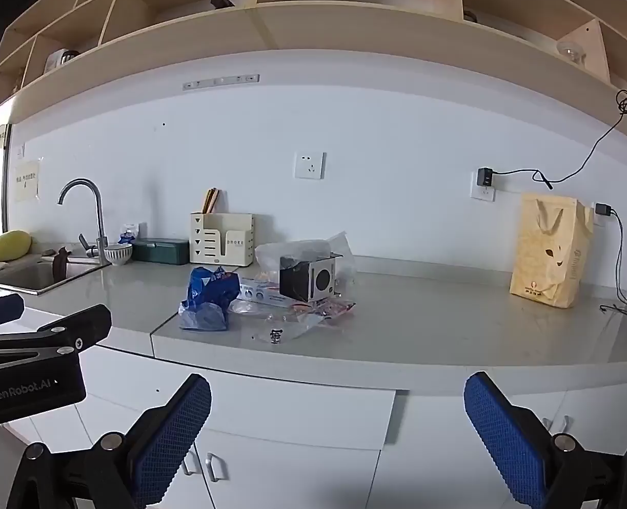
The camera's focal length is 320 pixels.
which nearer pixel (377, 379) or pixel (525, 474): pixel (525, 474)
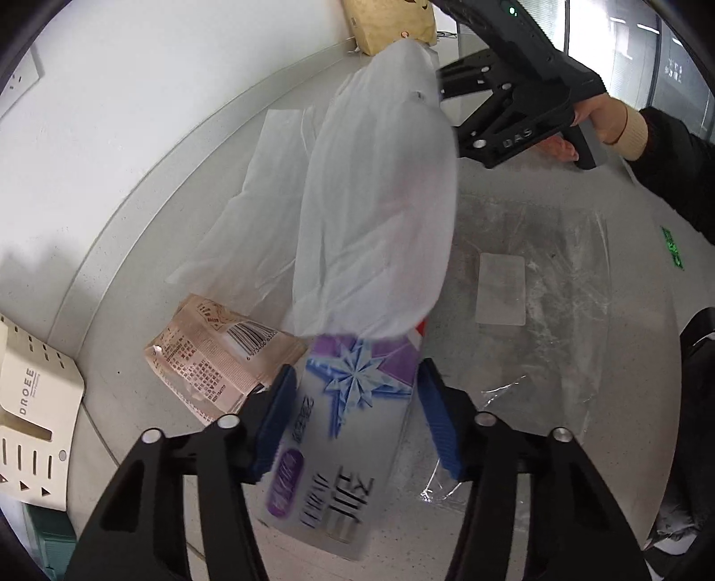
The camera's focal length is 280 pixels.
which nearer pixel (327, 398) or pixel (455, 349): pixel (327, 398)
